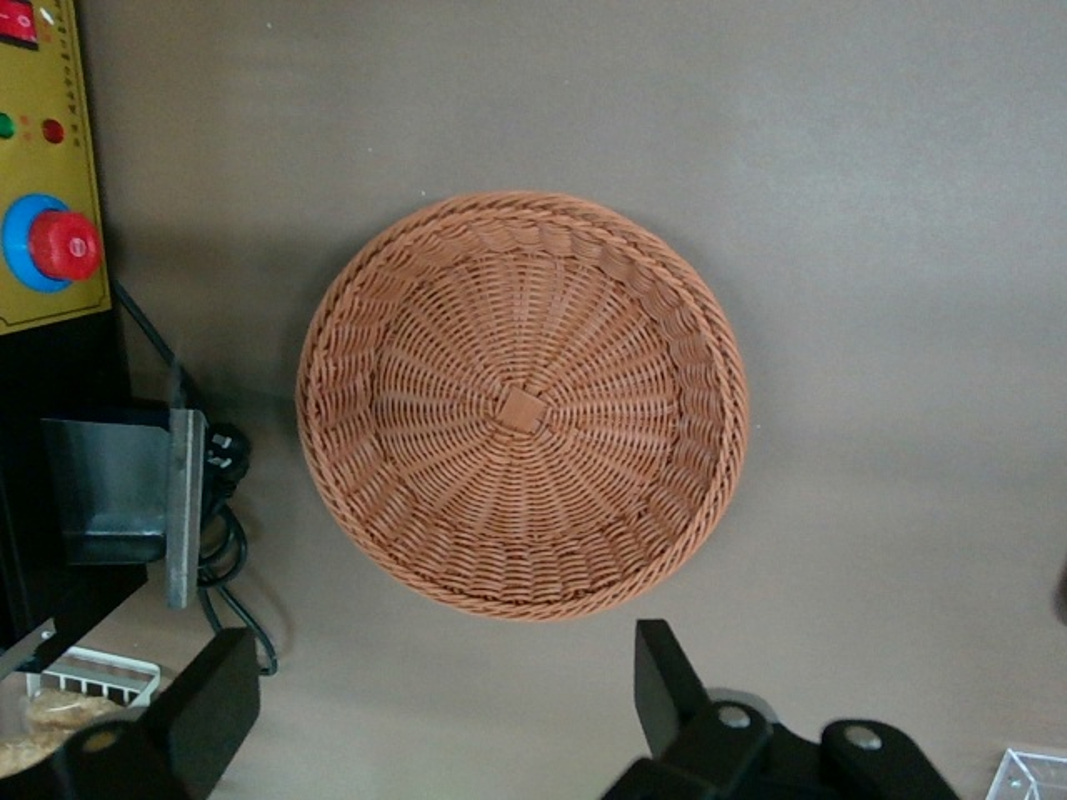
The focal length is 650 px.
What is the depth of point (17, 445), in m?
0.395
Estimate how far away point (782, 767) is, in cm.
9.9
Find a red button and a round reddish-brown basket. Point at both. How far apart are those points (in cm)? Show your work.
Red button: pixel (64, 240), depth ≈ 38.6 cm
Round reddish-brown basket: pixel (524, 399), depth ≈ 45.5 cm
Difference in the image plane ≈ 29.1 cm
Depth difference = 45.5 - 38.6 = 6.9 cm
Straight-line distance = √(difference in the image plane² + depth difference²) = √(29.1² + 6.9²) = 29.9 cm
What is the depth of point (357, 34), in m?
0.405
